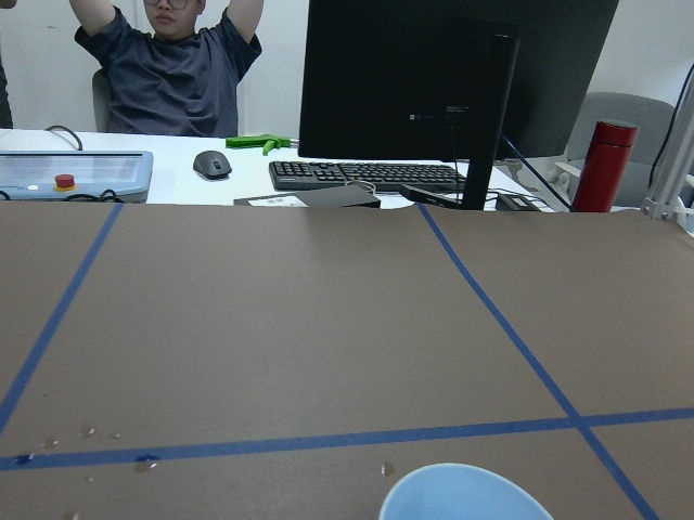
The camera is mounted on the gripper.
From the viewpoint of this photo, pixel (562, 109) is 88.0 cm away.
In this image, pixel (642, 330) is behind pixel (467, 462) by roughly 16.0 cm.
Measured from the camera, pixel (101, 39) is 139.8 cm away.
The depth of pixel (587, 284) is 56.1 cm.
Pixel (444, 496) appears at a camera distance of 22.3 cm.
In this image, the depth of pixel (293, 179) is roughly 101.0 cm.
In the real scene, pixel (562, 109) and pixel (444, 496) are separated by 82.4 cm, point to point.
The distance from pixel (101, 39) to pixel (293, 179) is 83.3 cm.
